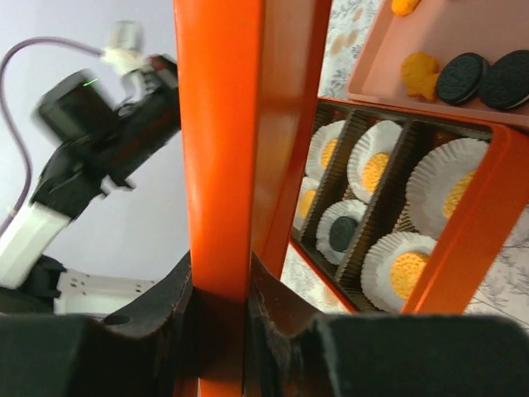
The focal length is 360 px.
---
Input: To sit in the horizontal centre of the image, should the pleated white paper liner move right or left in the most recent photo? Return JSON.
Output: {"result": "left"}
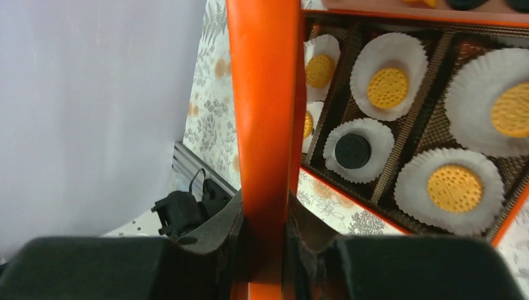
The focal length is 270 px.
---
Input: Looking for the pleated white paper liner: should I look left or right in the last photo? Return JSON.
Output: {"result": "right"}
